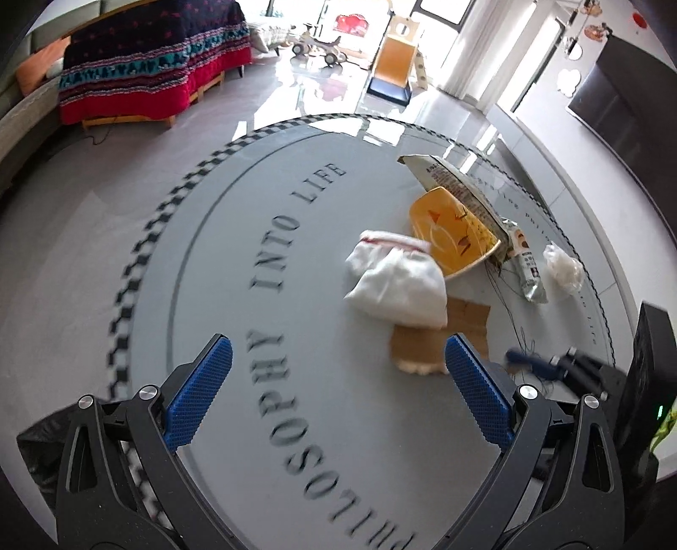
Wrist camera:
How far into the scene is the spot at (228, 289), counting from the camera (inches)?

~7.1 inches

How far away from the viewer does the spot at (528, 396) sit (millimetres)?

~61 millimetres

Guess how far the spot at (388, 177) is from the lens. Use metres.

~0.311 metres

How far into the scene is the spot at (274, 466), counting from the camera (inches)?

~4.9 inches

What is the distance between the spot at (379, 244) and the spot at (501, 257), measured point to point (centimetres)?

~14.7 centimetres

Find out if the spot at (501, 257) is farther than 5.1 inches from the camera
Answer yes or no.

yes

